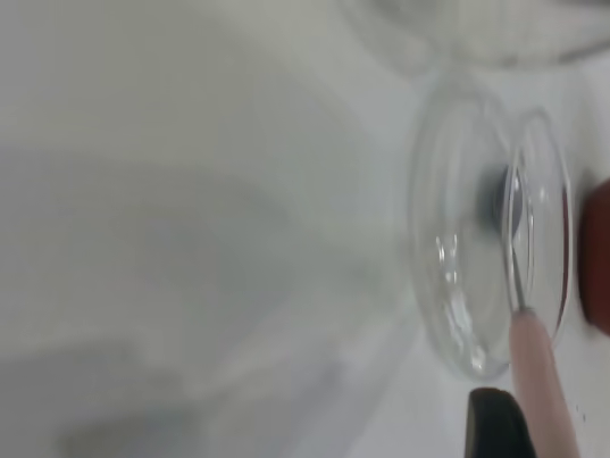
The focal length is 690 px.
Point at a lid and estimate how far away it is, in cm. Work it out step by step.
Pixel: (470, 139)
Edge pixels: (490, 93), (490, 377)
Apparent size = 377 - 93 = 284 px
Physical size ~ 10.2 cm
Distance = focal length * physical size / apparent size = 690 * 10.2 / 284 = 24.8 cm
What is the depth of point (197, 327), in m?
0.123
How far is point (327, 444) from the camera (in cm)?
15.9
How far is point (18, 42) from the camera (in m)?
0.093
